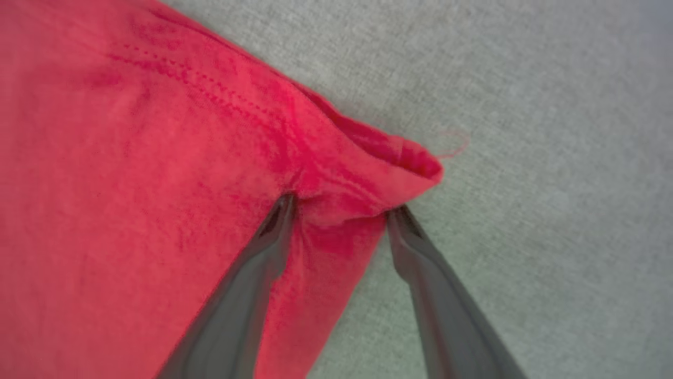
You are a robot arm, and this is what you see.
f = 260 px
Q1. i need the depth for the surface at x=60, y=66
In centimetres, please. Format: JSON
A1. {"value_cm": 8.6}

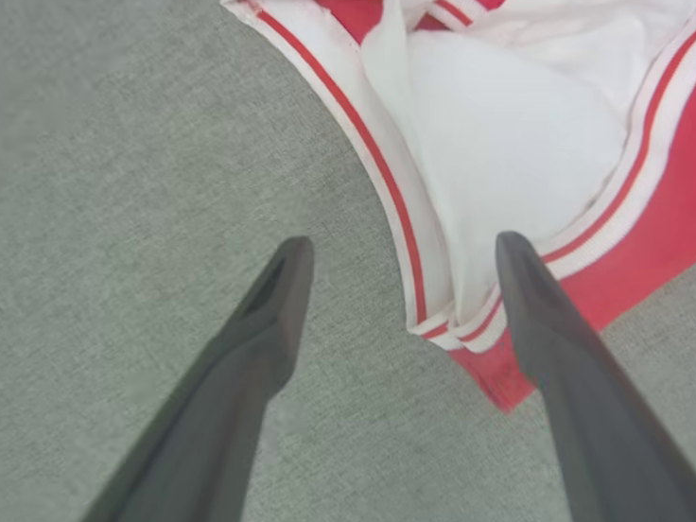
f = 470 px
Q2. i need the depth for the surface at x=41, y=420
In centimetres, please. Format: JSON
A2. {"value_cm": 21.4}

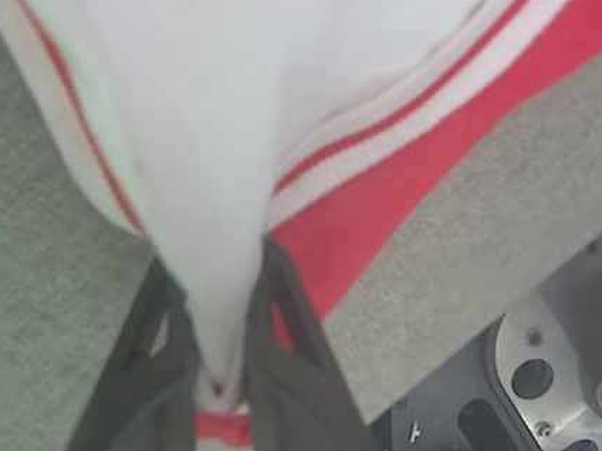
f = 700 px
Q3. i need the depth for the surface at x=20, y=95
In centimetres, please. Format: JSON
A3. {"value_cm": 10.5}

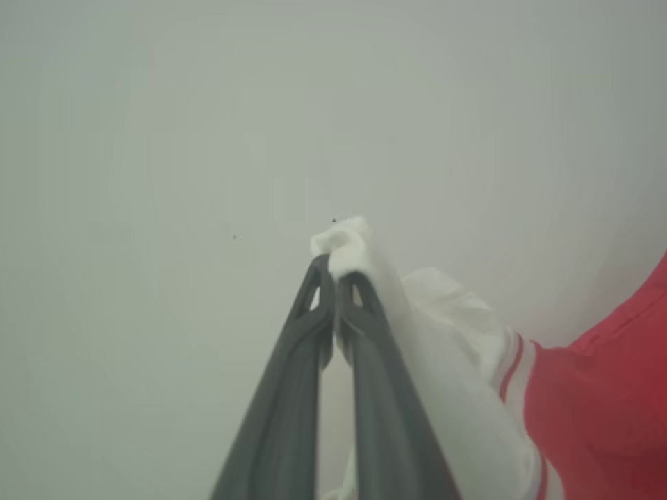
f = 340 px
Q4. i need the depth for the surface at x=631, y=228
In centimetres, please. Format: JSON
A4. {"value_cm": 34.7}

